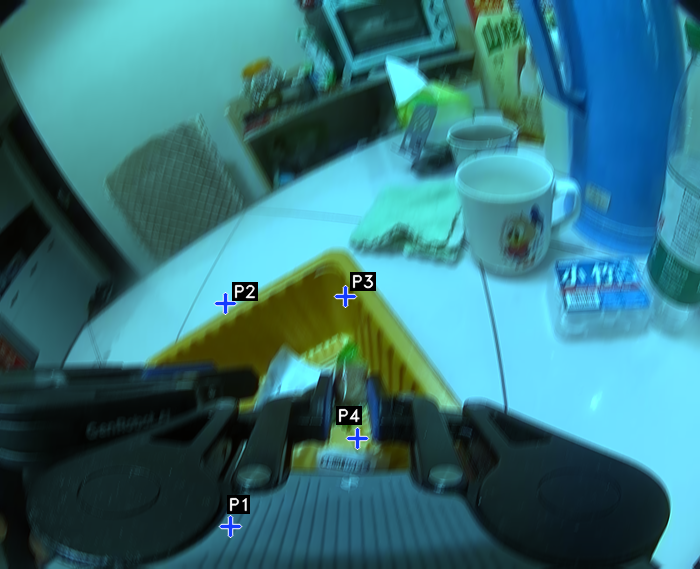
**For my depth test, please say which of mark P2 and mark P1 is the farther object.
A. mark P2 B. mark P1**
A. mark P2

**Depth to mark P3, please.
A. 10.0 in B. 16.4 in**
A. 10.0 in

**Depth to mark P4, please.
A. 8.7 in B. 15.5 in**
A. 8.7 in

